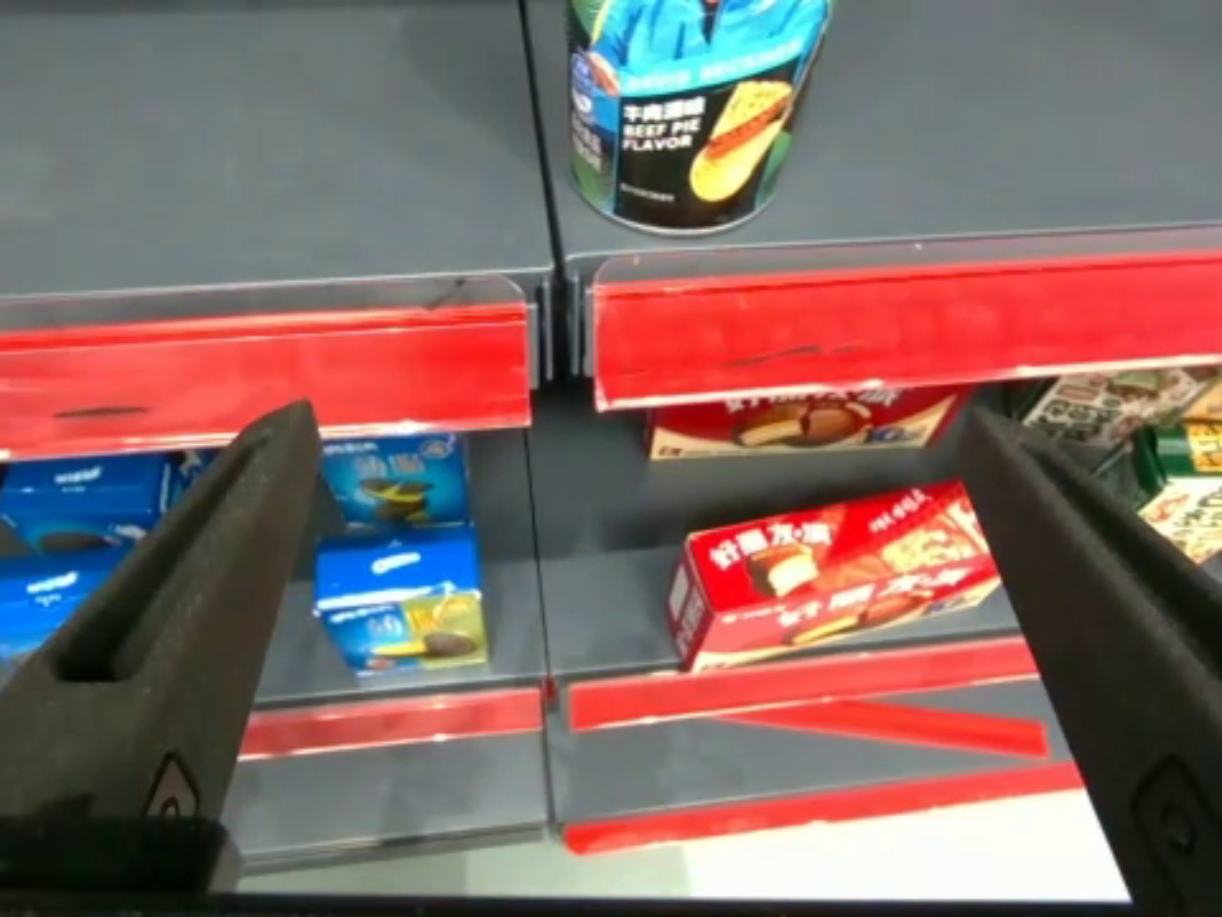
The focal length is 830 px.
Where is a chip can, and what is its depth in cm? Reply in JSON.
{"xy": [686, 64], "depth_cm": 20.6}
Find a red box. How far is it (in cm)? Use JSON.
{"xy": [805, 576], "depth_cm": 52.1}
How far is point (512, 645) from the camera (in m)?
0.604
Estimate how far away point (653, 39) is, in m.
0.202
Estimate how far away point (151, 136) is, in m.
0.268
